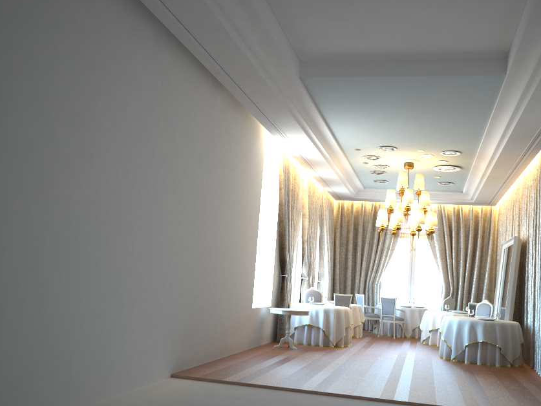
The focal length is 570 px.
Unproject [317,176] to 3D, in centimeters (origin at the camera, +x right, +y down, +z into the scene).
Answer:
(120, -69, 1474)

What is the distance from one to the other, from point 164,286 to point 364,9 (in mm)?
4159

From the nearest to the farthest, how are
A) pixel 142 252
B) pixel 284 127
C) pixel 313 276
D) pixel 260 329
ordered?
pixel 142 252 < pixel 284 127 < pixel 260 329 < pixel 313 276

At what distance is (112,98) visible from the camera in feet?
19.4

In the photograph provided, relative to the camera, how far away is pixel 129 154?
630 cm

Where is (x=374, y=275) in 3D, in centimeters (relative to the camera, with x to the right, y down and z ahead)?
(327, 226, 1787)

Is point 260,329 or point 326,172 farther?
point 326,172

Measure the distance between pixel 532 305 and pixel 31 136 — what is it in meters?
9.71

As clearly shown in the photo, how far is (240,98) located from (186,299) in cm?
318

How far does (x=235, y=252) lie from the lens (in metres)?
9.84

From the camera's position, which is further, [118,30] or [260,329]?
[260,329]

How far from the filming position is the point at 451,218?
702 inches

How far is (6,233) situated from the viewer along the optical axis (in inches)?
179

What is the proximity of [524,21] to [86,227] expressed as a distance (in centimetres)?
520

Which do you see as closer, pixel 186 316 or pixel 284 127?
pixel 186 316

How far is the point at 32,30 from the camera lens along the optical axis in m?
4.75

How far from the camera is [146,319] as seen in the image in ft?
22.3

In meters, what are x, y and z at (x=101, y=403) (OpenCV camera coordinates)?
(-1.71, 2.02, 5.82)

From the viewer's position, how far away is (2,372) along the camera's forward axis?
454 cm

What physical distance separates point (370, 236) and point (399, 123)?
838 cm

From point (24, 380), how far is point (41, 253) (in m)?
1.05

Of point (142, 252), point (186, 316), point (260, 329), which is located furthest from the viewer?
point (260, 329)

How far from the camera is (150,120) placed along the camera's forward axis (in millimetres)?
6741
